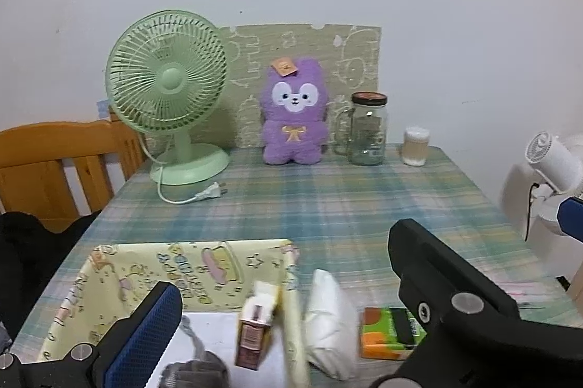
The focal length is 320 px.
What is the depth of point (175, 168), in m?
0.593
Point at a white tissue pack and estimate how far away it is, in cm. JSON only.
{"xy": [329, 323], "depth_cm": 23.1}
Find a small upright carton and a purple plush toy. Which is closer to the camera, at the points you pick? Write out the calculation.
Small upright carton: at (254, 329), depth ≈ 22.0 cm
Purple plush toy: at (292, 117), depth ≈ 60.9 cm
Compare the depths: 22.0 < 60.9
Closer to the camera: small upright carton
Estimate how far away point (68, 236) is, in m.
0.744
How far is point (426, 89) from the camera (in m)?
0.692
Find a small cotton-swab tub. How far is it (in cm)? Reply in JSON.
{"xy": [415, 146], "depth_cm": 63.1}
